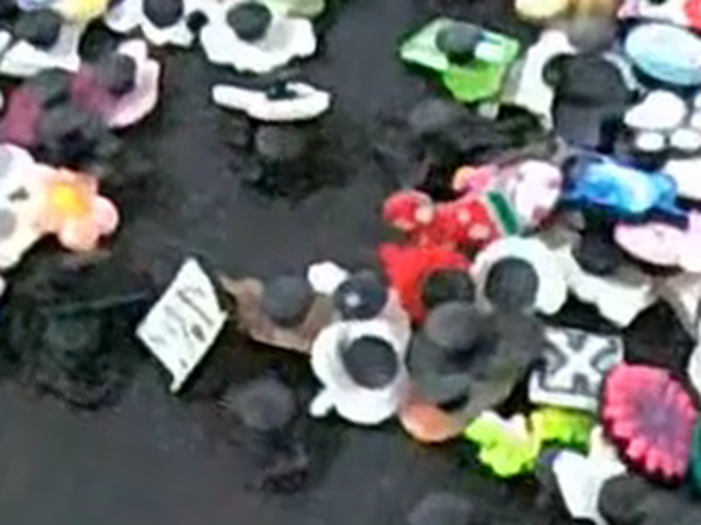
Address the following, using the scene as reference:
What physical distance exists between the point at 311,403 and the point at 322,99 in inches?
3.59

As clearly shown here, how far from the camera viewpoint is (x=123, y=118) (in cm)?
41.8

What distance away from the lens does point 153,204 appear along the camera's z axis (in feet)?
1.325

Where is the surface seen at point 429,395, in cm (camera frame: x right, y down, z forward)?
(1.7, 2.8, 36.2)

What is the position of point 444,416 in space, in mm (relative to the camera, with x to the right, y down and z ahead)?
(20, 32, 360)

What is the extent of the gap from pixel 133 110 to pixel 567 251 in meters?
0.113

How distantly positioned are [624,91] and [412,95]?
0.051 metres

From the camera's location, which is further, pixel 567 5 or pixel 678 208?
pixel 567 5

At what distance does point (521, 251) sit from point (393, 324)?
0.032 metres

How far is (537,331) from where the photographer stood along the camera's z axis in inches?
14.53

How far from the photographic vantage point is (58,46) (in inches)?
17.36

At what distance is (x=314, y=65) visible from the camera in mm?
435

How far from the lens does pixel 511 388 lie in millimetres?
360

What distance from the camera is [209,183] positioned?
1.339 feet

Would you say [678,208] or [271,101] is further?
[271,101]

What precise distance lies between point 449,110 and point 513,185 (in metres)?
0.036

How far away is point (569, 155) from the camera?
0.397 m

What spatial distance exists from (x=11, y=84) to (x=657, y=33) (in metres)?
0.160

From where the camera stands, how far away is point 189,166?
0.412 meters

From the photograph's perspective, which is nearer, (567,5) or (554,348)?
(554,348)

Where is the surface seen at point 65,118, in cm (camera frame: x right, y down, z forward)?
(-6.9, -3.5, 41.8)
